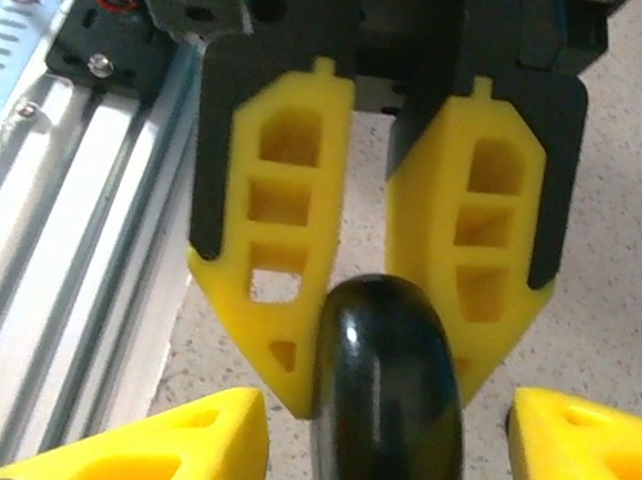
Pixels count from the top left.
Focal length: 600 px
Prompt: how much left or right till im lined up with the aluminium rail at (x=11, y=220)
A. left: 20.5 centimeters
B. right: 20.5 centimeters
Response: A

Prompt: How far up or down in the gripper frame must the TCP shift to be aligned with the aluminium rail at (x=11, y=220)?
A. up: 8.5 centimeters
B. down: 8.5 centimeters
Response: B

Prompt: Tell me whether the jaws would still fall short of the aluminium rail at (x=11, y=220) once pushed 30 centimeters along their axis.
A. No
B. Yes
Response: A

